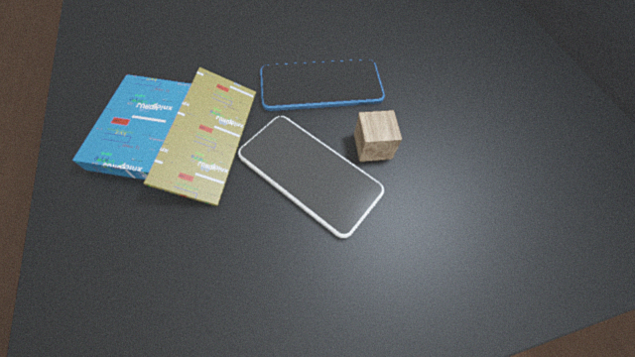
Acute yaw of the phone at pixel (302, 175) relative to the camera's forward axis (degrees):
55 deg
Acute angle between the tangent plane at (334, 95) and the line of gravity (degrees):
90 deg
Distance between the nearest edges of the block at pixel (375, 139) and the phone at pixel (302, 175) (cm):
1 cm
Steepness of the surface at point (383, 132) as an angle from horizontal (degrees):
0 deg
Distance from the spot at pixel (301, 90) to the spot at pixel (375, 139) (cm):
13 cm
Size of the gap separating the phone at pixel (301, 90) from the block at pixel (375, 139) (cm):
4 cm
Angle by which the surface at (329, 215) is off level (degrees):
0 deg
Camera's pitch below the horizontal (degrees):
62 deg
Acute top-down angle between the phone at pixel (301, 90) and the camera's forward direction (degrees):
79 deg
